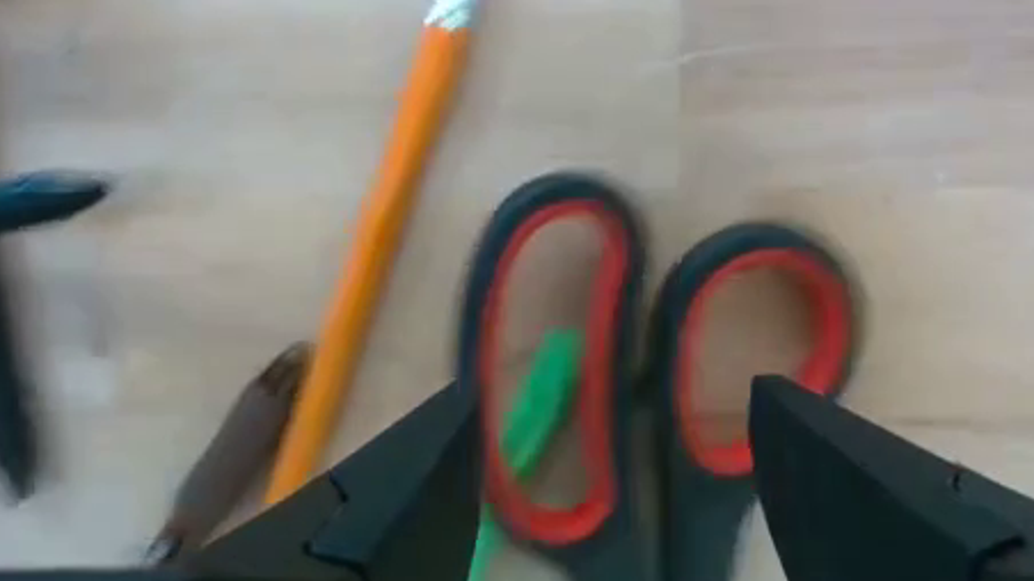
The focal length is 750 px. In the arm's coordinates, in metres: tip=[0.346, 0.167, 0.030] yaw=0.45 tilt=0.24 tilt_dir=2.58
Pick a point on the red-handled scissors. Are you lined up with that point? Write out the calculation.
Red-handled scissors: at (675, 390)
Where the gripper would land: (642, 356)
Offset right in the image ≈ 0.006 m
Offset up in the image ≈ -0.006 m
Image right, in the arm's axes = (cos(yaw), sin(yaw)) = (cos(0.45), sin(0.45)) = (0.900, 0.435)
Image up, in the arm's axes = (-sin(yaw), cos(yaw)) = (-0.435, 0.900)
Move = offset right × image right + offset up × image up = 0.006 × (0.900, 0.435) + (-0.006) × (-0.435, 0.900) = (0.008, -0.003) m
New position = tip + move = (0.346, 0.167) + (0.008, -0.003) = (0.354, 0.164) m
Length of the move = √(0.008² + (-0.003)²) = 0.009 m
Lined up (within 0.02 m)? 0.009 < 0.02, so yes
